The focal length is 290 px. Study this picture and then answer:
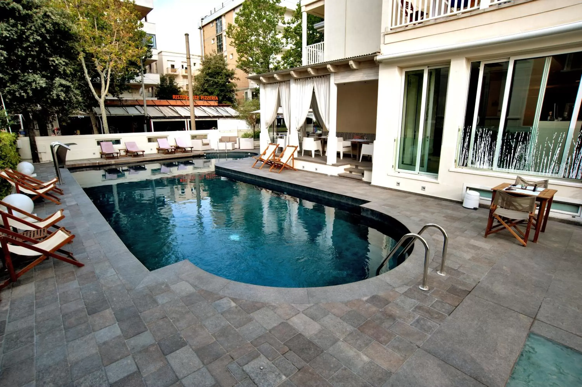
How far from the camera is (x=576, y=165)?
5516 millimetres

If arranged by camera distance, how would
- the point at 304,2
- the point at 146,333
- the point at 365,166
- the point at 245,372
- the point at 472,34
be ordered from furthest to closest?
the point at 304,2
the point at 365,166
the point at 472,34
the point at 146,333
the point at 245,372

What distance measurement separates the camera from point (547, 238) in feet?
15.9

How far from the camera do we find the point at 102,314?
3.01 meters

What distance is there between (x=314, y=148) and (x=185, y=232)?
23.0 feet

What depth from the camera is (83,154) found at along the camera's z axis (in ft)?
48.5

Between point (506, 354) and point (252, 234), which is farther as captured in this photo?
point (252, 234)

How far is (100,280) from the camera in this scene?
364 centimetres

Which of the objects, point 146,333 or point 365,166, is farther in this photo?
point 365,166

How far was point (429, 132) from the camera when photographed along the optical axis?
7480 millimetres

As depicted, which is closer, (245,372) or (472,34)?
(245,372)

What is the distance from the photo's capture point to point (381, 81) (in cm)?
794

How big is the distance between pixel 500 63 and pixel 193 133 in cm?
1692

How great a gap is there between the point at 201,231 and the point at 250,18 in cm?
2293

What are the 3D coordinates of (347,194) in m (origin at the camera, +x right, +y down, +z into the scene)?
(1.48, 0.03, 7.74)

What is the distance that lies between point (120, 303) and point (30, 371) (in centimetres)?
91

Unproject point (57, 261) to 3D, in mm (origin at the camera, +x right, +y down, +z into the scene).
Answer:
(-3321, 962, 4184)

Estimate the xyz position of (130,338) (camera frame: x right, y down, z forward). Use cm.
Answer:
(-146, 132, 267)

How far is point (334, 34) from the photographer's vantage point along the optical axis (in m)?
11.7

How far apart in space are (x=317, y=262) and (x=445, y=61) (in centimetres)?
559

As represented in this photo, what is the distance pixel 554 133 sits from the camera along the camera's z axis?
5.72 metres

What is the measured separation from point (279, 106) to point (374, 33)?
16.2ft

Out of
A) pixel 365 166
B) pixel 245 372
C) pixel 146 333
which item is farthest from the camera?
pixel 365 166
